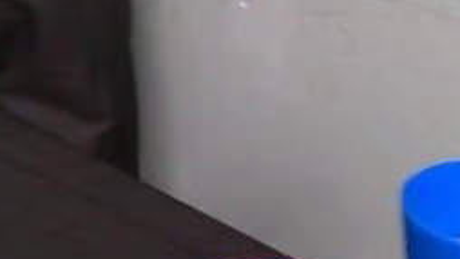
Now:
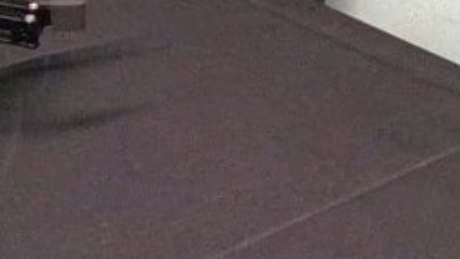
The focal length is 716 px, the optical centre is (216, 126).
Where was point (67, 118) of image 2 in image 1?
out of view
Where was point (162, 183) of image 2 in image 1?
out of view
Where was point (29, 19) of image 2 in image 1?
out of view
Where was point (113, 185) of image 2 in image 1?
out of view
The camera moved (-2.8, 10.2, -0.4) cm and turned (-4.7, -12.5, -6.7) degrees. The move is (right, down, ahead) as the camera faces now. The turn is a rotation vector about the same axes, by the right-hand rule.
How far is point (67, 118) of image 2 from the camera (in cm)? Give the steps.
Match in image 1: out of view, so can't triangulate
Depth ≈ 46.5 cm
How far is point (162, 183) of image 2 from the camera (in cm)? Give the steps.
Match in image 1: out of view, so can't triangulate
Depth ≈ 39.5 cm
